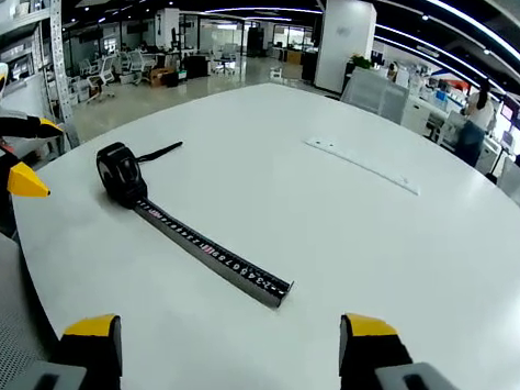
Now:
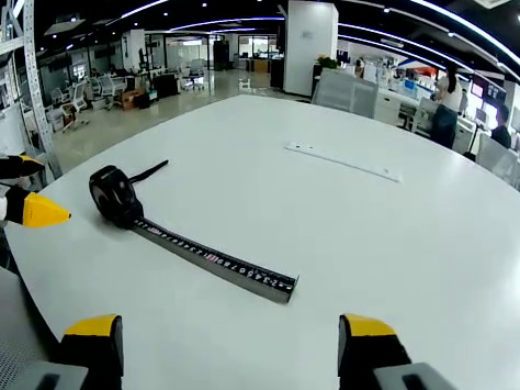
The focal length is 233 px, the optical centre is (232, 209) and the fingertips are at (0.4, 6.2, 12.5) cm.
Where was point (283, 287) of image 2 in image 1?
[276, 290]
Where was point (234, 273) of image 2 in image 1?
[227, 268]
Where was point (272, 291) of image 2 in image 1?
[264, 294]
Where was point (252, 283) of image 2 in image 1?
[246, 283]
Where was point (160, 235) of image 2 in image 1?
[160, 219]
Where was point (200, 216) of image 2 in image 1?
[204, 204]
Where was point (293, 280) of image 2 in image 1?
[287, 285]
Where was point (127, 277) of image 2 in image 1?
[122, 258]
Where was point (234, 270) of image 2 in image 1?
[228, 266]
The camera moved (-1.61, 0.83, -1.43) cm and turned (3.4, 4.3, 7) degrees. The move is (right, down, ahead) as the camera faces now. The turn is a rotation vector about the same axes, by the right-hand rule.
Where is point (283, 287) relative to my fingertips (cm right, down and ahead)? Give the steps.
Match in image 1: (276, 290)
Lens distortion: small
Without the rotation = (276, 290) rotated by (-3.4, -4.3, -7) degrees = (269, 300)
Disparity in x = 269 - 283 = -14 px
Pixels from centre = 269 - 232 = 37 px
Depth = (focal length · move right - pixels from centre · move ahead) / disparity = (233 · (-1.61) - 37 · (-1.43)) / (-14) = (-375.13 - (-52.91)) / (-14) = -322.22 / (-14) = 23.0 cm
Right of the camera ≈ 5.4 cm
Down from the camera ≈ 8.1 cm
From the fingertips = (right, down, depth) - fingertips = (5.4, 8.1, 23.0) - (0.4, 6.2, 12.5) = (5.0, 1.9, 10.5) cm
Is that point where the fingertips would close? no
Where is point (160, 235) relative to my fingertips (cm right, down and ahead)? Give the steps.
Match in image 1: (160, 219)
Lens distortion: small
Without the rotation = (160, 219) rotated by (-3.4, -4.3, -7) degrees = (143, 243)
Disparity in x = 143 - 160 = -17 px
Pixels from centre = 143 - 232 = -89 px
Depth = (focal length · move right - pixels from centre · move ahead) / disparity = (233 · (-1.61) - (-89) · (-1.43)) / (-17) = (-375.13 - 127.27) / (-17) = -502.4 / (-17) = 29.6 cm
Right of the camera ≈ -9.4 cm
Down from the camera ≈ 3.4 cm
From the fingertips = (right, down, depth) - fingertips = (-9.4, 3.4, 29.6) - (0.4, 6.2, 12.5) = (-9.8, -2.8, 17.1) cm
Is that point where the fingertips would close? no
